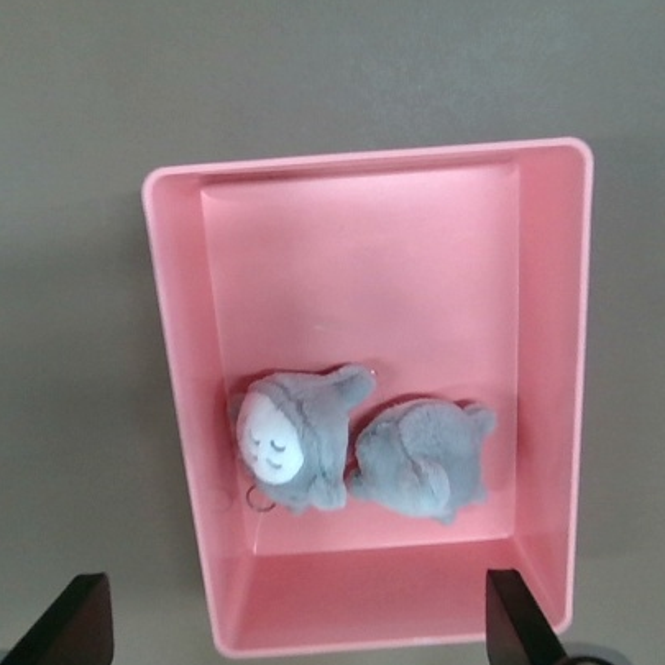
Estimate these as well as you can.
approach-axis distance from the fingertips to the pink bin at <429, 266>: 11.8 inches
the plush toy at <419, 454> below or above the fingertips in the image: above
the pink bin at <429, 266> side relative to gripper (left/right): right
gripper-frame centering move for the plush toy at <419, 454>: right 2.5 inches and down 1.4 inches
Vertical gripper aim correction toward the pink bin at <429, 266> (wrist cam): up
